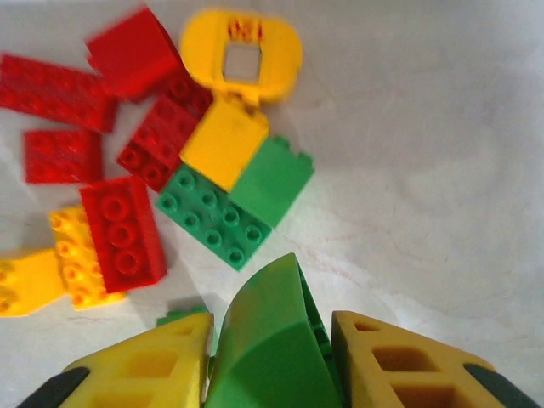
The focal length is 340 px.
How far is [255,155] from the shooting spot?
0.571 ft

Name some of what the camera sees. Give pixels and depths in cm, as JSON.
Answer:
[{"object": "green lego", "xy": [268, 357], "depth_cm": 7.0}, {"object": "flat green brick", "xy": [212, 219], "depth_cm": 18.9}]

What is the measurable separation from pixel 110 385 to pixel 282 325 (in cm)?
3.4

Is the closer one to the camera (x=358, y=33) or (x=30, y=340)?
(x=358, y=33)

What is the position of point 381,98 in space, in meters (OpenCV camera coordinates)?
(0.068, -0.064, 0.200)

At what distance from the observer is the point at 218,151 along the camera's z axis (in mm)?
175

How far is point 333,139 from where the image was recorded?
7.99 inches

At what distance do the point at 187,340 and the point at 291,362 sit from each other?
23mm

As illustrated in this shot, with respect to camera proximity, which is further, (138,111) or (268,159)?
(138,111)

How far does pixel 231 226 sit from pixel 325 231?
5.9 centimetres

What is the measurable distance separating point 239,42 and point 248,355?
15.2 cm

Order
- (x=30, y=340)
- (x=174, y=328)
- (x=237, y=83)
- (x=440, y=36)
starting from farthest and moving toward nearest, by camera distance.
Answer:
(x=30, y=340), (x=440, y=36), (x=237, y=83), (x=174, y=328)

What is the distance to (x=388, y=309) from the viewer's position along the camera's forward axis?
209 mm

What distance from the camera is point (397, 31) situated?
19.7 centimetres

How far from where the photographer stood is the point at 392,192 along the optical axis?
20.4 centimetres

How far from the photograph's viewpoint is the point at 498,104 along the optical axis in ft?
0.649

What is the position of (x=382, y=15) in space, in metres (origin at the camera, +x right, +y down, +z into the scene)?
(0.068, -0.113, 0.197)

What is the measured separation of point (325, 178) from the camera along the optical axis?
205 mm
